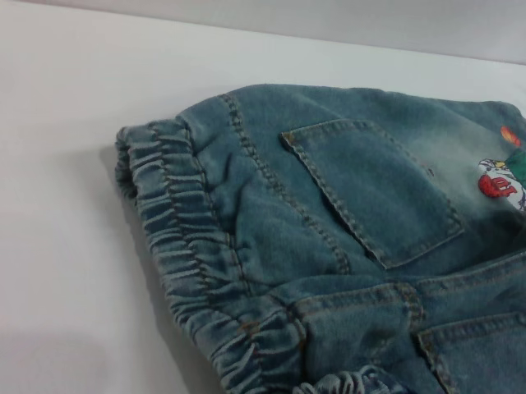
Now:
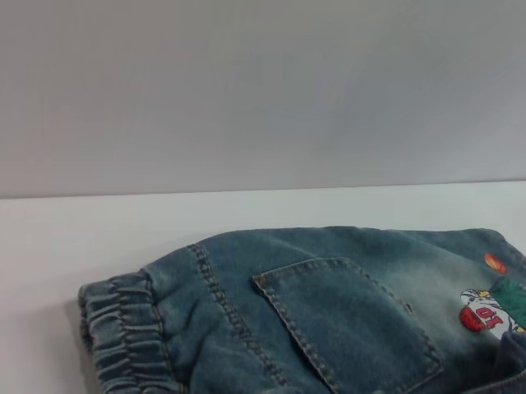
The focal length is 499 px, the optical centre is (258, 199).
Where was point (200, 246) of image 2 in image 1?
[232, 97]
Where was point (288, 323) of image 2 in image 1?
[319, 180]
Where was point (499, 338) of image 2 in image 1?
[514, 206]
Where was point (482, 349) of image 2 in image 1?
[499, 214]
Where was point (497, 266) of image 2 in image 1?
[512, 139]
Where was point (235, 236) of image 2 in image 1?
[264, 93]
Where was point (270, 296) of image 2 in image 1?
[300, 154]
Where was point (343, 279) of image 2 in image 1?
[369, 142]
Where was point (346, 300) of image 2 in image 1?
[373, 162]
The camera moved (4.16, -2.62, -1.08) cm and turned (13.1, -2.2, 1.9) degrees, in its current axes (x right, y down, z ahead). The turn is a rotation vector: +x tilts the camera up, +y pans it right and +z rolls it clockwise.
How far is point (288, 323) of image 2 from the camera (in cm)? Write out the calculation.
Match in image 1: (319, 180)
Lens distortion: small
With the camera's turn undone = (319, 180) rotated by (-13.1, 2.2, -1.9) degrees = (341, 293)
Shift in x = 341 − 288 = 53 px
Pixels from centre = 341 − 258 = 83 px
Depth = (focal length × move right − pixels from centre × move ahead) / shift = (499 × 4.16 − 83 × (-1.08)) / 53 = (2075.84 − (-89.64)) / 53 = 2165.48 / 53 = 40.9 cm
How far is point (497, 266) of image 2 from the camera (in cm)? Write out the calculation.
Match in image 1: (512, 139)
Lens distortion: small
With the camera's turn undone = (512, 139) rotated by (-13.1, 2.2, -1.9) degrees = (536, 245)
Shift in x = 536 − 497 = 39 px
Pixels from centre = 536 − 258 = 278 px
Depth = (focal length × move right − pixels from centre × move ahead) / shift = (499 × 4.16 − 278 × (-1.08)) / 39 = (2075.84 − (-300.24)) / 39 = 2376.08 / 39 = 60.9 cm
